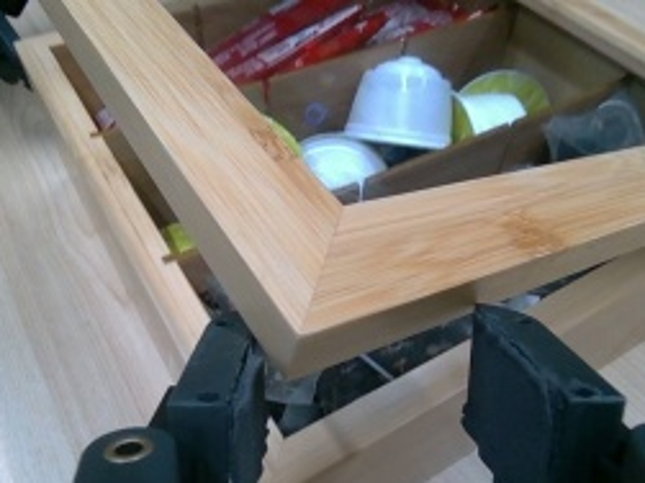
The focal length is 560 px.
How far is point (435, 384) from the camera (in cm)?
14.5
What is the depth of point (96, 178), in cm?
18.6
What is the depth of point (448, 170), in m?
0.21
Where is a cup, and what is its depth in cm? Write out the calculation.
Location: (402, 116)
Opposite edges: (353, 102), (450, 102)
Size in pixels = 450 - 353 = 97 px
True size ~ 4.0 cm
Distance = focal length * true size / size in pixels = 560 * 4.0 / 97 = 23.1 cm
